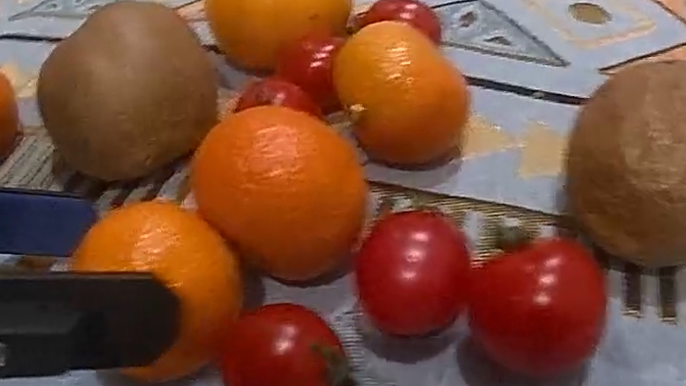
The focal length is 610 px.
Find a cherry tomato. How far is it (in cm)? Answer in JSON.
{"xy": [411, 262], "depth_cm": 13.7}
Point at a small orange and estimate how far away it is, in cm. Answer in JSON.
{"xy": [275, 177], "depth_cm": 13.5}
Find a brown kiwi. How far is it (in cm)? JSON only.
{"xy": [666, 146], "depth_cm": 13.3}
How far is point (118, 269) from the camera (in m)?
0.123
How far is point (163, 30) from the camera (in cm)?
17.1
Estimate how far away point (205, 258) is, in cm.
12.9
